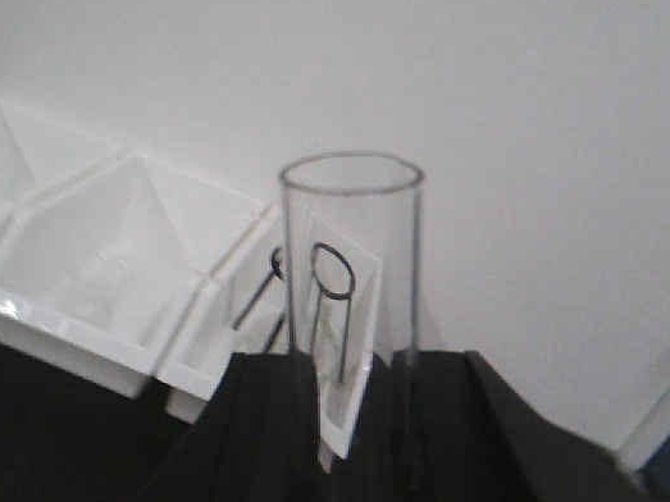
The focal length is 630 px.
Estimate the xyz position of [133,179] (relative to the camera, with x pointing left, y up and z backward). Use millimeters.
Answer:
(208, 74, -662)

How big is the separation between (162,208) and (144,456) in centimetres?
27.6

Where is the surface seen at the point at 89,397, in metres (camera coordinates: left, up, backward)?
(0.195, -0.116, -0.518)

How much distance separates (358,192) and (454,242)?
54.8 centimetres

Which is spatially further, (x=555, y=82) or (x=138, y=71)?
(x=138, y=71)

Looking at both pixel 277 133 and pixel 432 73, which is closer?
pixel 432 73

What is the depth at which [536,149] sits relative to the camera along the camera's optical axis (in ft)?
1.930

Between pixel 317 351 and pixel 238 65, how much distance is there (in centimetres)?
29.0

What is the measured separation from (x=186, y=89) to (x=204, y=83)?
0.066ft

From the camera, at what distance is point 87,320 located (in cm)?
57.6

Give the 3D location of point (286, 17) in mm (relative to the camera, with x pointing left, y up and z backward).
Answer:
(45, 216, -582)

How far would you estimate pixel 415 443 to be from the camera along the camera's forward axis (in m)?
0.092

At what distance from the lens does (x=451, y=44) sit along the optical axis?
564 millimetres

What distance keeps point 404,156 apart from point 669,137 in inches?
9.36

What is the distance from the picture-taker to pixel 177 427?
0.525m

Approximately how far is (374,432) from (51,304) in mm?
533

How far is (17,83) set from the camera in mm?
662

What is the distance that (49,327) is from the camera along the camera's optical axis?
490mm

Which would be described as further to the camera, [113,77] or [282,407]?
[113,77]

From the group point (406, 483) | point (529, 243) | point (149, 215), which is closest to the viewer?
point (406, 483)

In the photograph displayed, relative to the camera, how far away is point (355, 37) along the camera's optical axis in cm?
57.7

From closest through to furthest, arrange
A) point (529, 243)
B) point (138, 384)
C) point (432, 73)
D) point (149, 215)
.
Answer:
point (138, 384) → point (432, 73) → point (529, 243) → point (149, 215)

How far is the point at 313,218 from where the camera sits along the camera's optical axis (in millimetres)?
111
